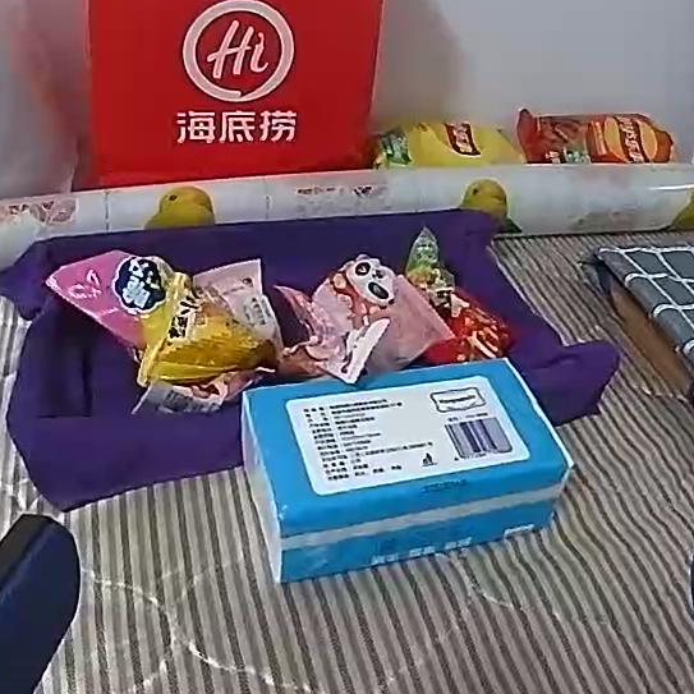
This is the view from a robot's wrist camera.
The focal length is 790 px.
I'm wondering whether the blue rectangular box is less wide than 13 centimetres. (Y/N)
Y.
Can you see whether the printed paper roll or the purple cloth is farther from the camera?
printed paper roll
